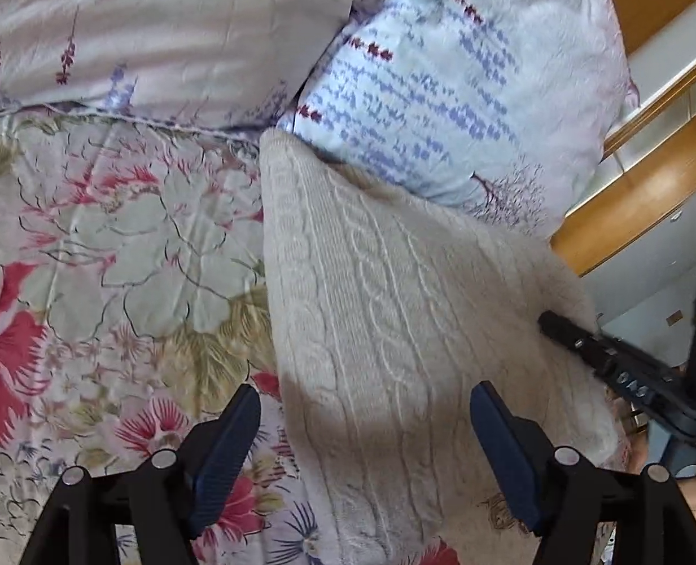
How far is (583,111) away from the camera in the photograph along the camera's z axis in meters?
0.283

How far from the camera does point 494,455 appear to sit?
8.4 centimetres

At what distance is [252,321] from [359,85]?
6.97 inches

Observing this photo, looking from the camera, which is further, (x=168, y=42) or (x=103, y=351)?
(x=168, y=42)

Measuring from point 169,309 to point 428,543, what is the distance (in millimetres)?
176

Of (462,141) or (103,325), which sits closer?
(103,325)

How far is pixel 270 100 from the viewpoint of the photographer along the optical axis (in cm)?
21.8

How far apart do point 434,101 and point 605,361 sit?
0.717 feet

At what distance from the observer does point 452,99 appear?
9.34 inches

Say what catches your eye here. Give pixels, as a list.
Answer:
- floral quilt [59, 283]

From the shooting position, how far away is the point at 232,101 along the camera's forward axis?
199mm

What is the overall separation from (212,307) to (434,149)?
0.675 feet

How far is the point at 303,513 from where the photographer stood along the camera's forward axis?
12.3 cm

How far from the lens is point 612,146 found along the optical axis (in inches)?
21.82

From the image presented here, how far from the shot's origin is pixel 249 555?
10.0cm

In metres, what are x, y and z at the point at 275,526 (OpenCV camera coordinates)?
(-0.031, 0.098, 0.113)

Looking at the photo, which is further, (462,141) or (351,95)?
(462,141)

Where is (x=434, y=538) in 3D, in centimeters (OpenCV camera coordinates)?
(4.5, 13.9, 14.6)
